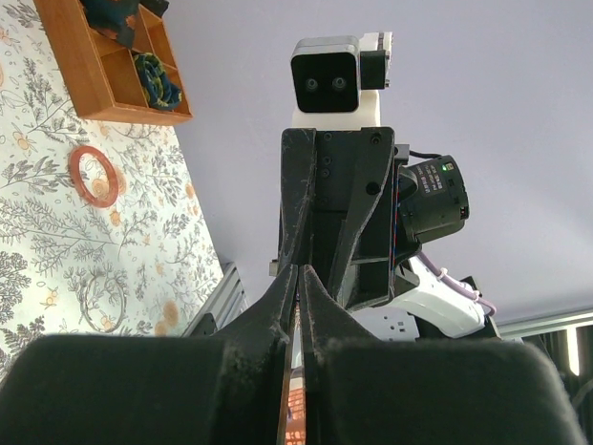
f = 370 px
Input: Please estimate how far point [126, 241] lies from point [90, 166]. Give it in cm.
Output: 10 centimeters.
Input: How far from the camera would you say point [126, 241] is in cm?
Output: 48 centimeters.
Input: From the camera's point of view, is point [207, 426] more than 1.5 centimeters away?
Output: Yes.
Input: Along the viewing direction, how far away is point [367, 209] in cm?
Output: 19 centimeters.
